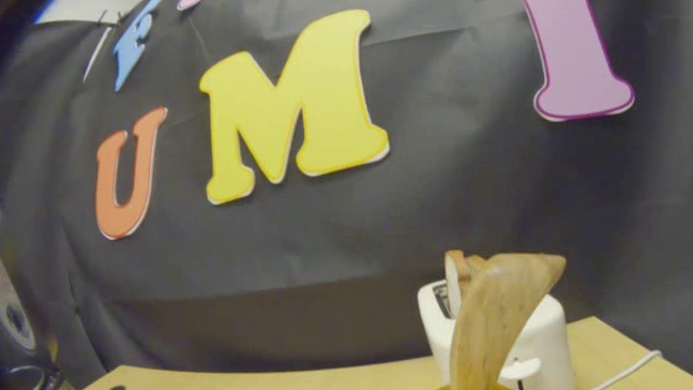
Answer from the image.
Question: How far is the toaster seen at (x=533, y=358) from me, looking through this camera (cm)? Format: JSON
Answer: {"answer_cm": 20.6}

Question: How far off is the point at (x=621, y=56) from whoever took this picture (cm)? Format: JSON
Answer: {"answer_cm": 37.4}

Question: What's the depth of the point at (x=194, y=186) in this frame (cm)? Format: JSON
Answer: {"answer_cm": 64.2}

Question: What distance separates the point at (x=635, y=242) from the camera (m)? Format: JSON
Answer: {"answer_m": 0.384}

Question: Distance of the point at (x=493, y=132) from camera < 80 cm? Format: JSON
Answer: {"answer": true}

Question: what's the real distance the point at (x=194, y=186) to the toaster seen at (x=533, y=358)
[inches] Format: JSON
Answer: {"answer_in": 25.1}

